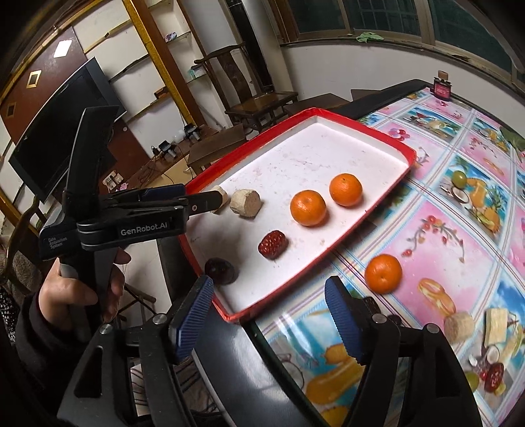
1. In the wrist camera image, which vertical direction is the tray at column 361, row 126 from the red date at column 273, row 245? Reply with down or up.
up
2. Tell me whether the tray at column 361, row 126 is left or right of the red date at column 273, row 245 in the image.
right
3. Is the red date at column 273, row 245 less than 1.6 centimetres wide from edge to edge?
no
